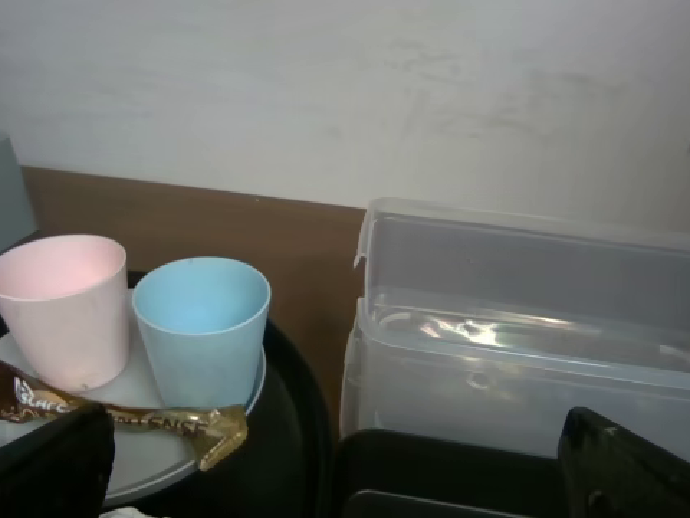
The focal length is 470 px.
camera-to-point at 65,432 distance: 7.8 centimetres.
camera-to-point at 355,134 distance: 58.7 centimetres.
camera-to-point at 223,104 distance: 58.4 centimetres.
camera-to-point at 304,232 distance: 55.4 centimetres.
